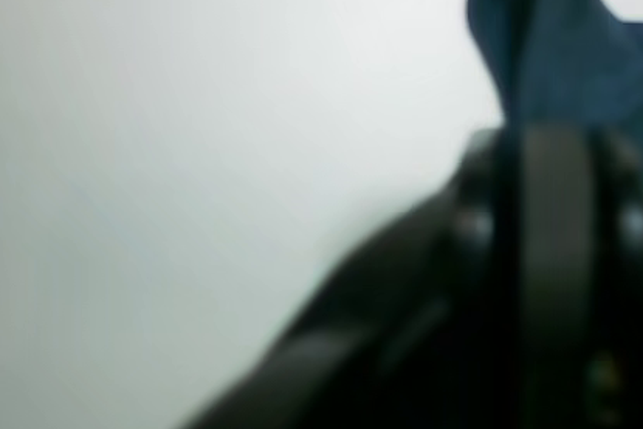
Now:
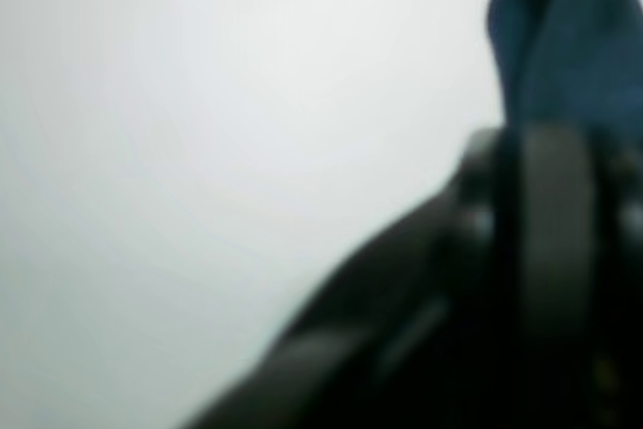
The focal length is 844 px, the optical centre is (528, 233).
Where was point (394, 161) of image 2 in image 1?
hidden
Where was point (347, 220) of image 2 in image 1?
hidden
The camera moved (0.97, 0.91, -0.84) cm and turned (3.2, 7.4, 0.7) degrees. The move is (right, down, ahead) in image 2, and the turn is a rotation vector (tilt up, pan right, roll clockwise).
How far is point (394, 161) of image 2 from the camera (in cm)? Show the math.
Same point in image 1: hidden, so can't triangulate
Estimated depth: about 19.6 cm
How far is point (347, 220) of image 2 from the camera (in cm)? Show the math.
Same point in image 1: hidden, so can't triangulate
Estimated depth: about 18.9 cm
